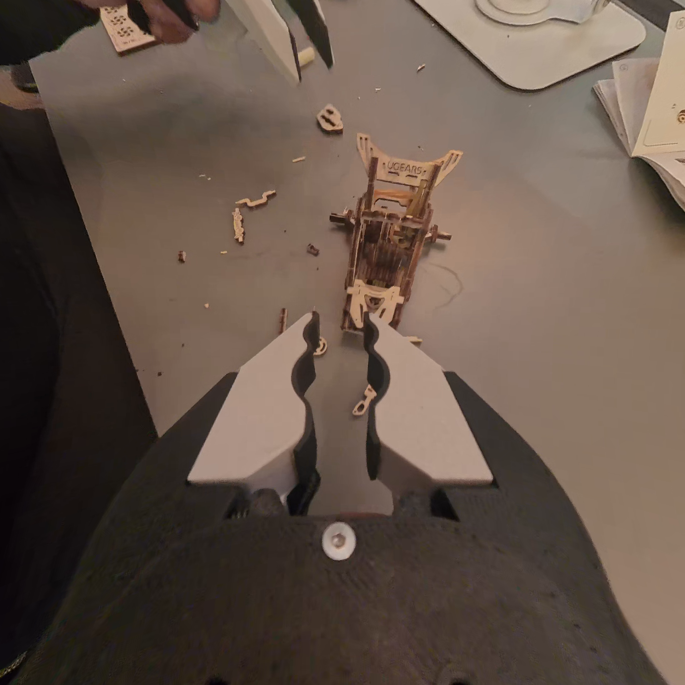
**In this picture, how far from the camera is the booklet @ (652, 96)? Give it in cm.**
The booklet @ (652, 96) sits about 22.2 cm away.

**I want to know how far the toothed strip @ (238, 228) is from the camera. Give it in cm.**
Maybe 22.3 cm.

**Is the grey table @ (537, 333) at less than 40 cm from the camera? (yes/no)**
Yes

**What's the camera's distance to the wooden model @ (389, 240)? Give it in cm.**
Roughly 17.9 cm from the viewpoint.

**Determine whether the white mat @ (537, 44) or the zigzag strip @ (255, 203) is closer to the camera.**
The zigzag strip sits closer.

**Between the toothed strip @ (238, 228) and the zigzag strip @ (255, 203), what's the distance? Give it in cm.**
Looks like 2.6 cm.

